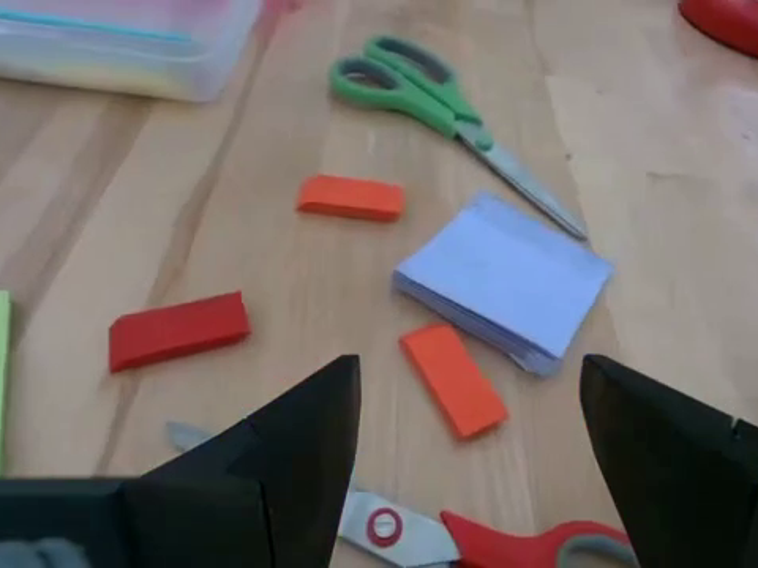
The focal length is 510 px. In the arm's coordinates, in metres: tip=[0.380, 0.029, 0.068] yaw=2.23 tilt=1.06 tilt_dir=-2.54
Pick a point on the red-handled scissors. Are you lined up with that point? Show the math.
Red-handled scissors: pixel (457, 534)
Spot straight below the gripper: (427, 496)
Gap right in the image ≈ 0.008 m
Gap up in the image ≈ -0.013 m
Image right, in the arm's axes = (cos(yaw), sin(yaw)) = (cos(2.23), sin(2.23)) = (-0.612, 0.790)
Image up, in the arm's axes = (-sin(yaw), cos(yaw)) = (-0.790, -0.612)
Move = gap right * image right + gap up * image up = 0.008 * (-0.612, 0.790) + (-0.013) * (-0.790, -0.612) = (0.005, 0.014) m
New position = tip + move = (0.380, 0.029) + (0.005, 0.014) = (0.385, 0.043) m
Length of the move = sqrt(0.005^2 + 0.014^2) = 0.015 m
Lined up (within 0.02 m)? 0.015 < 0.02, so yes
